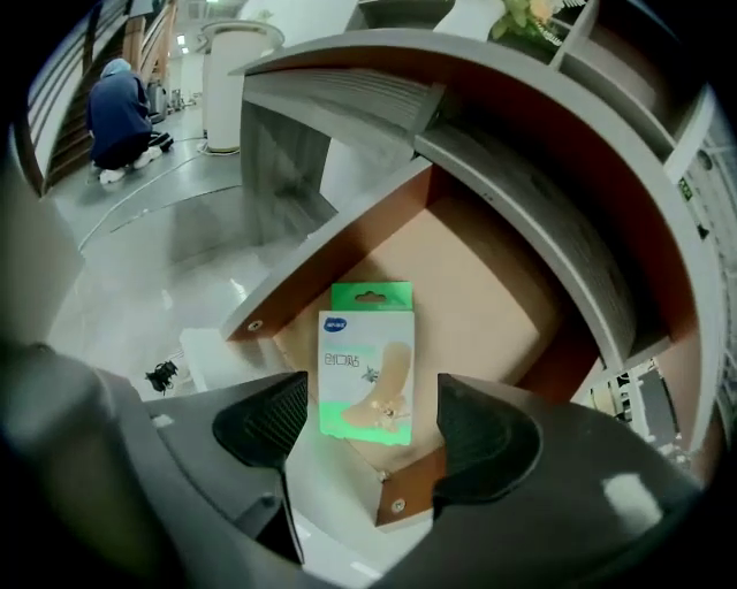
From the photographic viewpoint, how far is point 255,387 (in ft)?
0.176

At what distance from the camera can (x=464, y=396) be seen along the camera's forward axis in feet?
0.189

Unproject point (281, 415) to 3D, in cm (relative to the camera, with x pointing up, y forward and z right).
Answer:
(-5.1, 5.8, -3.7)

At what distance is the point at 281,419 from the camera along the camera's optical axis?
0.057 meters

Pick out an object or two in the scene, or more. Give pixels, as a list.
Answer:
- green packet (365, 362)
- open drawer (496, 287)

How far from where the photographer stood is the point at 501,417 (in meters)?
0.038

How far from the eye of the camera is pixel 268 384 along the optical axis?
2.30 inches

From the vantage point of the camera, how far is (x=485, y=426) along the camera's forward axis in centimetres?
4.3

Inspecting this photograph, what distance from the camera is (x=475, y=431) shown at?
0.157 feet

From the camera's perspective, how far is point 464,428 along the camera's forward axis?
0.179 ft
